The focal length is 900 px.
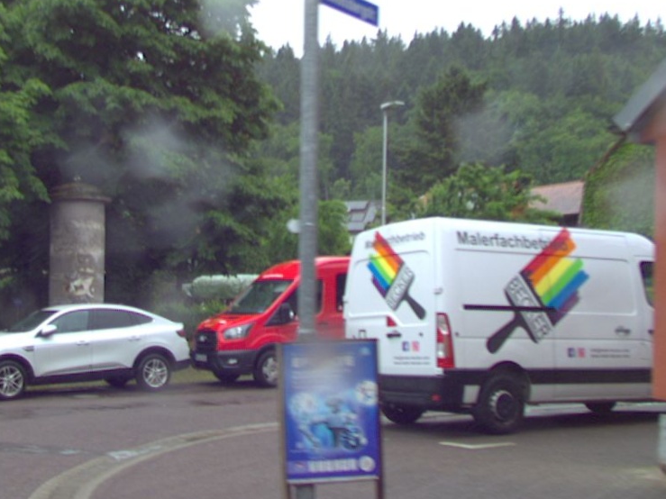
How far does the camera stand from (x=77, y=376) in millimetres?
14656

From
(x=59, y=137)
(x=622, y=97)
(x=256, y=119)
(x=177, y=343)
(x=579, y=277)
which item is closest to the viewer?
(x=622, y=97)

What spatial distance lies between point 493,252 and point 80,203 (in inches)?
503

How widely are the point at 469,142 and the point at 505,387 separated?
7006 centimetres

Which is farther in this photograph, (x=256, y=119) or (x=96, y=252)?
(x=256, y=119)

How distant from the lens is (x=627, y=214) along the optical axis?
1501 inches

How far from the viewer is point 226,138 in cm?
2460

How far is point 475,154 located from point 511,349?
66382mm

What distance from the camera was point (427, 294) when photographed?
10.6 meters

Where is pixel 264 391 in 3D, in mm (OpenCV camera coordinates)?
(-1279, 2526, 16469)

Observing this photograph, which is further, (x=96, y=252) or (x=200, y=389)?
(x=96, y=252)

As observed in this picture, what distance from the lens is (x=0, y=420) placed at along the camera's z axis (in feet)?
38.5

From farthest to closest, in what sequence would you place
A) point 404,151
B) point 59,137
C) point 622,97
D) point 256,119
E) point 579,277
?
1. point 404,151
2. point 256,119
3. point 59,137
4. point 579,277
5. point 622,97

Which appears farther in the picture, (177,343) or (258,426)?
(177,343)

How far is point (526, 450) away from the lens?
949cm

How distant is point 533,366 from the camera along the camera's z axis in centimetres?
1097

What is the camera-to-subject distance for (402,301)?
11.0 m

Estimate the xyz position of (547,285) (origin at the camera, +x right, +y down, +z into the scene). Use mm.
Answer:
(2477, 436, 11302)

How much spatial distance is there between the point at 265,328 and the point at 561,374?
668 cm

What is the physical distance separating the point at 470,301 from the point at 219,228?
44.3 ft

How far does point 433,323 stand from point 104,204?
13.1 m

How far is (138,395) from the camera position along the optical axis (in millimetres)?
15149

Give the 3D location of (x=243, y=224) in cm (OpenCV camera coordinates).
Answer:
(-291, -78, 2887)
